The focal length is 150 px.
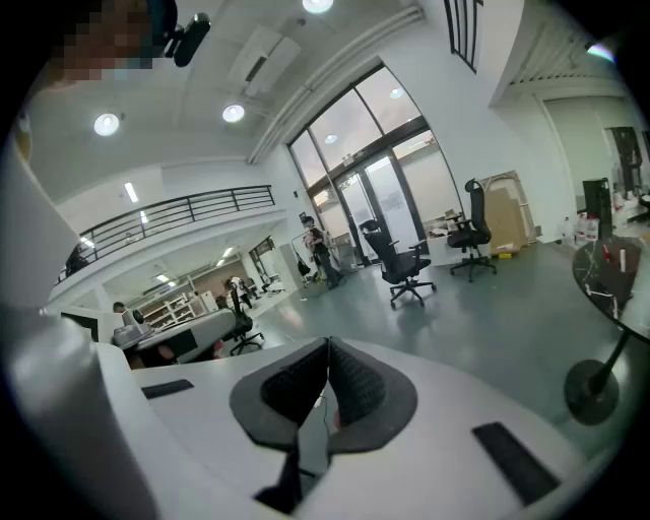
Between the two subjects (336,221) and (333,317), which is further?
(336,221)

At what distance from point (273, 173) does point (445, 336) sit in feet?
18.682

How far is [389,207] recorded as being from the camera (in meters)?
3.383

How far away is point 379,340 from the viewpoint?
1559 millimetres

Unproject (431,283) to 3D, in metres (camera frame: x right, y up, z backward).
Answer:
(1.454, -0.309, -1.944)

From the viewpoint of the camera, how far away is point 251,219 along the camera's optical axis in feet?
13.362

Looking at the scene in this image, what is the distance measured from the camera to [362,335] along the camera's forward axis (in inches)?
69.43

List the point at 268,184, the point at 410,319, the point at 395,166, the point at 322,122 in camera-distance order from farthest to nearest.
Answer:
1. the point at 268,184
2. the point at 322,122
3. the point at 395,166
4. the point at 410,319

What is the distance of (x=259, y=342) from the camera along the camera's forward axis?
2466mm

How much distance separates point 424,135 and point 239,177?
4939 millimetres

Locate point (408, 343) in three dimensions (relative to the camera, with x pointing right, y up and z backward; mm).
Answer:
(800, -812, -1333)

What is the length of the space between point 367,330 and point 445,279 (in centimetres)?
142.8

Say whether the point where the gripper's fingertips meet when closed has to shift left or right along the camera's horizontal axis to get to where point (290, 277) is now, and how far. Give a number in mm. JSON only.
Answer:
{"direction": "left", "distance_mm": 1151}

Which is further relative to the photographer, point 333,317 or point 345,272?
point 345,272

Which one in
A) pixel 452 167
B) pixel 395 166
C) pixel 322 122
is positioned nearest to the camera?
pixel 452 167

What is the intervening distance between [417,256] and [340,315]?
145.3cm

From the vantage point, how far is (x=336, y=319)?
2337mm

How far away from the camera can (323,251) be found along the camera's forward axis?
3.854m

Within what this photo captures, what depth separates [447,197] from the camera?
2.562 metres

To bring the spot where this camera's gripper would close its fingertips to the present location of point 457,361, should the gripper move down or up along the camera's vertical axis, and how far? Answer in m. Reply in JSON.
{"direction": "down", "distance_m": 0.746}

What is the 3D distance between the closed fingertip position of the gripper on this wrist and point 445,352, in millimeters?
1560

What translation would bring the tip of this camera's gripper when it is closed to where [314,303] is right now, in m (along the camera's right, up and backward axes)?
(-0.291, -0.844, -3.190)

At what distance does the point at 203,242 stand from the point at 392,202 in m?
4.714

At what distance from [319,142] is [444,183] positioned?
11.075ft

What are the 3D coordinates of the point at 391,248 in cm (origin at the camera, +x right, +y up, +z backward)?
(76.5, 16.5, -178.7)

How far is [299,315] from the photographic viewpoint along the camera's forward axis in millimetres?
2978

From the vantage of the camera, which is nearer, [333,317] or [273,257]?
[333,317]
